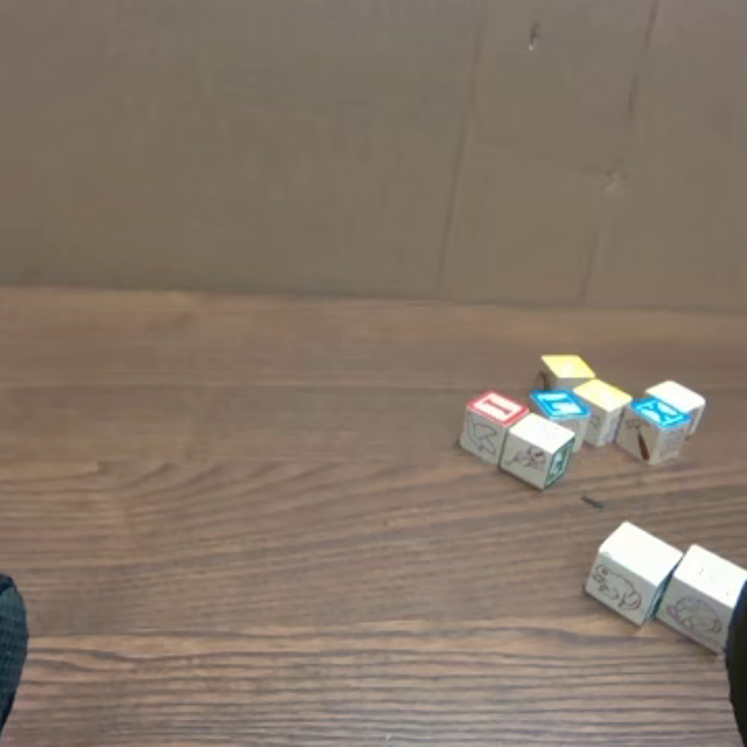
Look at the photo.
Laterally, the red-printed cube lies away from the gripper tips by 0.075 meters right.
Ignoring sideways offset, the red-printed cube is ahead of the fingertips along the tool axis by 0.285 meters.
